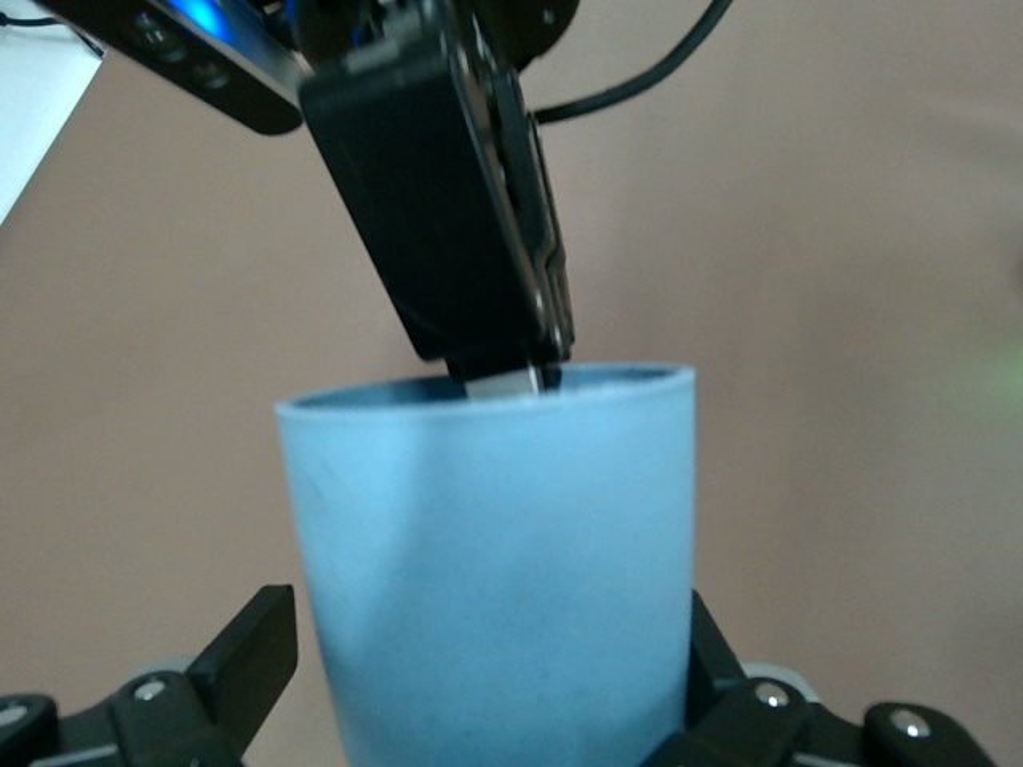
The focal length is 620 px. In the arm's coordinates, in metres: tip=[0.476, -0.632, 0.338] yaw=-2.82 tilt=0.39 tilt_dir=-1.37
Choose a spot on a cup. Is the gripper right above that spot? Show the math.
Cup: pixel (496, 547)
Going straight down, the gripper lands at: (477, 624)
Offset right in the image ≈ 0.005 m
Offset up in the image ≈ 0.016 m
Image right, in the arm's axes = (cos(yaw), sin(yaw)) = (cos(-2.82), sin(-2.82)) = (-0.949, -0.316)
Image up, in the arm's axes = (-sin(yaw), cos(yaw)) = (0.316, -0.949)
Move = offset right · image right + offset up · image up = 0.005 · (-0.949, -0.316) + 0.016 · (0.316, -0.949) = (0.000, -0.017) m
Goal = tip + move = (0.476, -0.632) + (0.000, -0.017) = (0.476, -0.649) m
Distance to move = √(0.000² + (-0.017)²) = 0.017 m
Lined up (within 0.02 m)? 0.017 < 0.02, so yes
